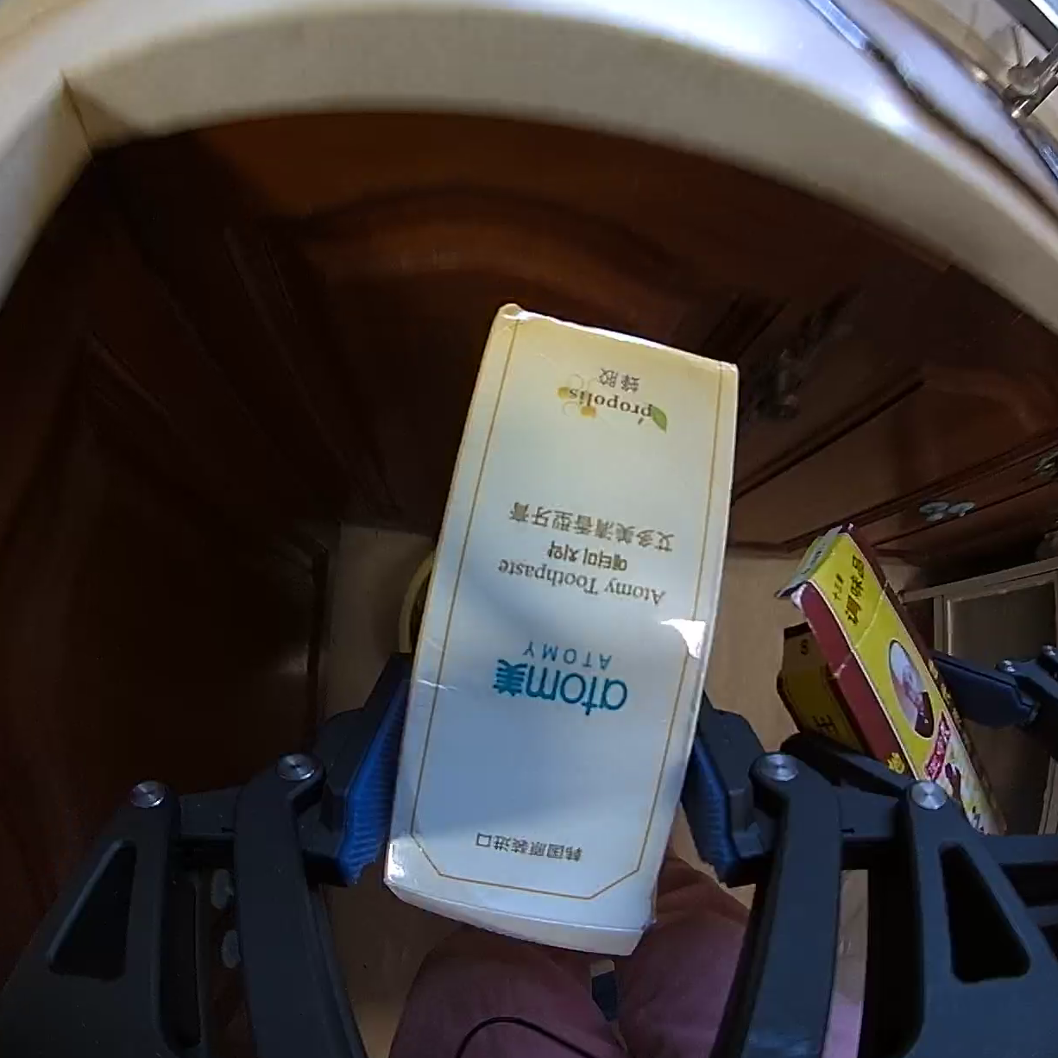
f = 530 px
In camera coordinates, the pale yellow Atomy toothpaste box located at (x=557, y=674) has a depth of 9.1 cm.
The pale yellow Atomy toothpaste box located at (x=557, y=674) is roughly 5.1 cm across.
